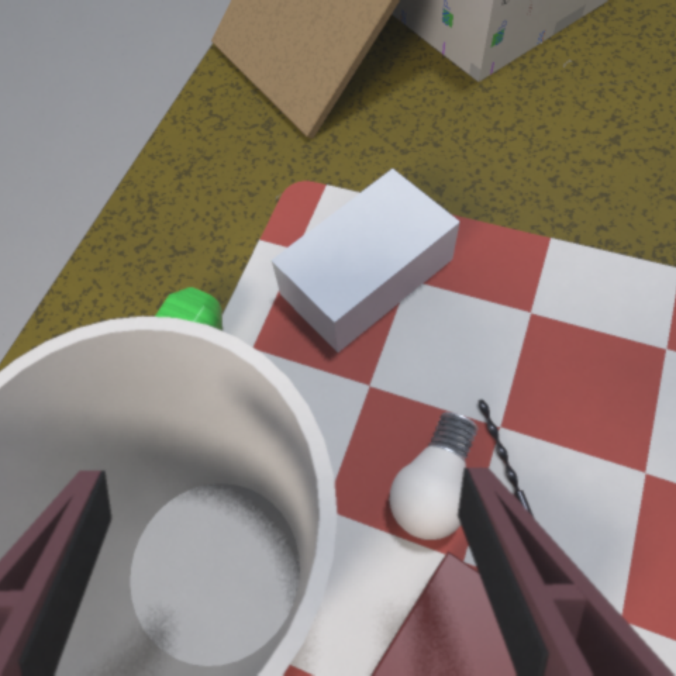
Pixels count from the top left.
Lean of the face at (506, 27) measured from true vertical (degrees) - 0 degrees
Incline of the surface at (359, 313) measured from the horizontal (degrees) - 90 degrees
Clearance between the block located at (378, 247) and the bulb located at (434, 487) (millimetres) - 41 mm
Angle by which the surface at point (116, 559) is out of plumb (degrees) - 8 degrees
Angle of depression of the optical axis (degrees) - 63 degrees
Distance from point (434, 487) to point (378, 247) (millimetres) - 80 mm
